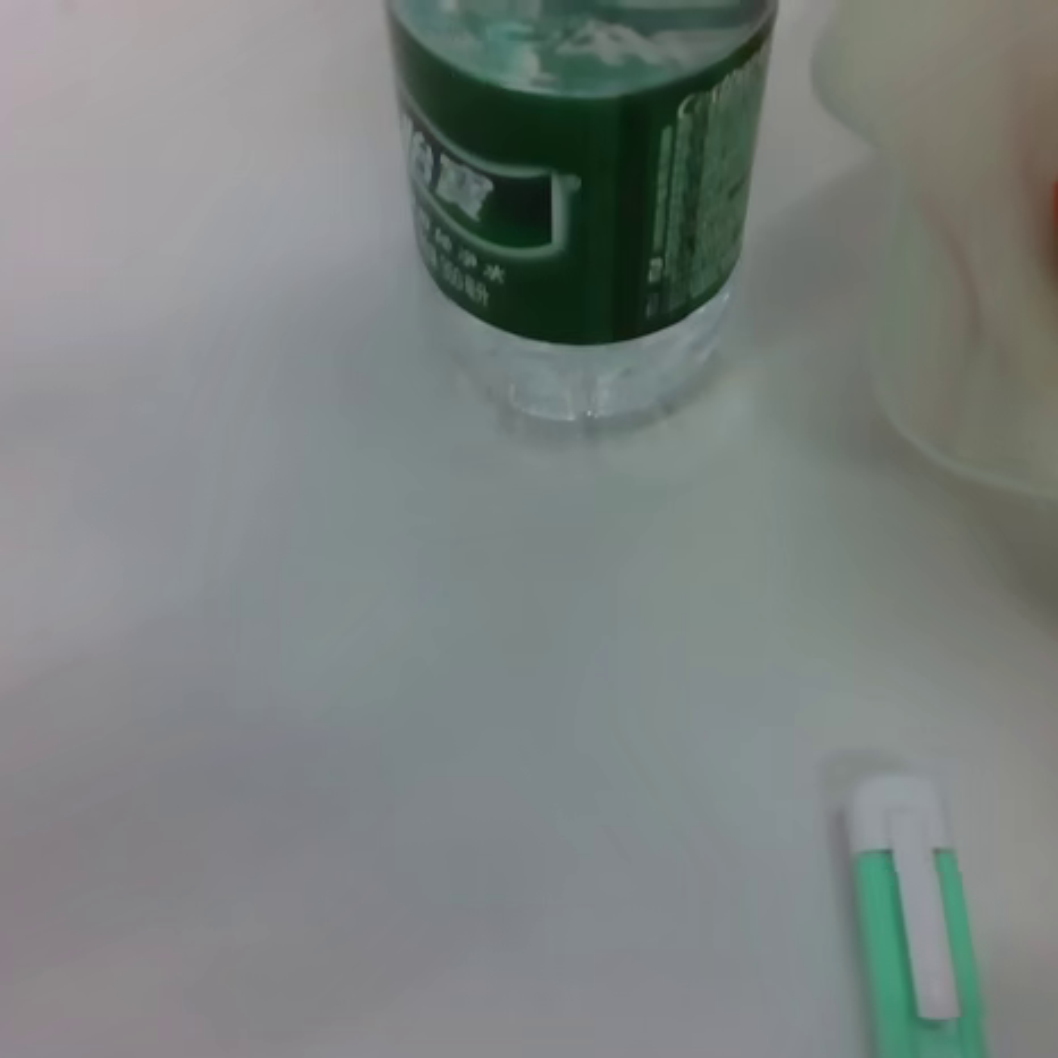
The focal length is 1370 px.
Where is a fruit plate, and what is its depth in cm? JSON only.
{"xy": [995, 364], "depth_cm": 26.7}
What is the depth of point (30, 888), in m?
0.21
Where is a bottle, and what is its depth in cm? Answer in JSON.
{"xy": [582, 130], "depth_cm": 19.6}
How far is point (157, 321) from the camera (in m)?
0.27
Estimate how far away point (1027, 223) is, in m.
0.28
